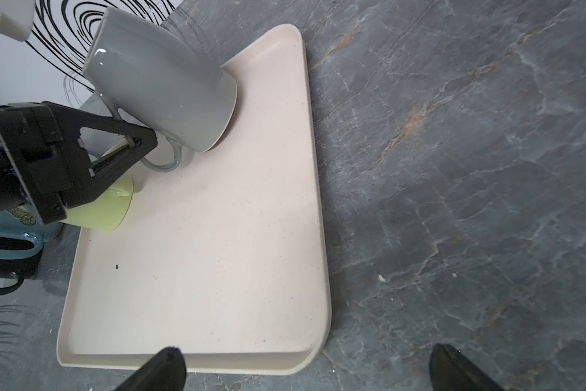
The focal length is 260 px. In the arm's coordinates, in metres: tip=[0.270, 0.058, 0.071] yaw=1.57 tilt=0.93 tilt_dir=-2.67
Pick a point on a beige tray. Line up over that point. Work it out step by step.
Beige tray: pixel (205, 242)
Where the gripper would land: (367, 341)
Gap right in the picture ≈ -0.148 m
Gap up in the picture ≈ 0.070 m
Picture right, in the arm's axes = (cos(yaw), sin(yaw)) = (cos(1.57), sin(1.57)) = (0.001, 1.000)
Picture up, in the arm's axes = (-sin(yaw), cos(yaw)) = (-1.000, 0.001)
Move = gap right × picture right + gap up × picture up = -0.148 × (0.001, 1.000) + 0.070 × (-1.000, 0.001) = (-0.070, -0.148) m
Target = tip + move = (0.270, 0.058) + (-0.070, -0.148) = (0.200, -0.090) m
Length of the move = √((-0.070)² + (-0.148)²) = 0.164 m
Lined up to begin with (within 0.02 m)? 0.164 ≥ 0.02, so no
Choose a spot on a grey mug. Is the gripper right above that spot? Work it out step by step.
Grey mug: pixel (161, 82)
Where the gripper would land: (367, 341)
Gap right in the picture ≈ -0.133 m
Gap up in the picture ≈ 0.178 m
Picture right, in the arm's axes = (cos(yaw), sin(yaw)) = (cos(1.57), sin(1.57)) = (0.001, 1.000)
Picture up, in the arm's axes = (-sin(yaw), cos(yaw)) = (-1.000, 0.001)
Move = gap right × picture right + gap up × picture up = -0.133 × (0.001, 1.000) + 0.178 × (-1.000, 0.001) = (-0.178, -0.133) m
Target = tip + move = (0.270, 0.058) + (-0.178, -0.133) = (0.092, -0.075) m
Length of the move = √((-0.178)² + (-0.133)²) = 0.222 m
Lined up (within 0.02 m)? 0.222 ≥ 0.02, so no
